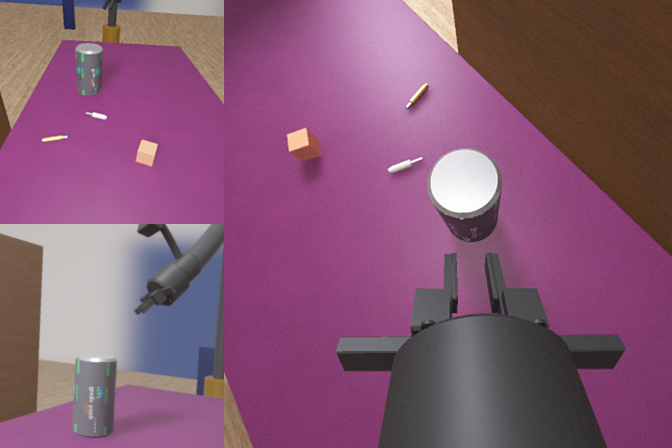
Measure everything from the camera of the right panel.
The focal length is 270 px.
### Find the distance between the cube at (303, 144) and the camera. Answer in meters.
0.375m

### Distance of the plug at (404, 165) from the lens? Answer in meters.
0.368m

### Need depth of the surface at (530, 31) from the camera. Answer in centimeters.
71.9cm

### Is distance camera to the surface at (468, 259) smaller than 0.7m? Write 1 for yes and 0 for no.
1

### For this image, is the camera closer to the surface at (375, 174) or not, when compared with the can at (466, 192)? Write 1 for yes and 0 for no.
0

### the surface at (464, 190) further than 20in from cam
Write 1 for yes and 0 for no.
0

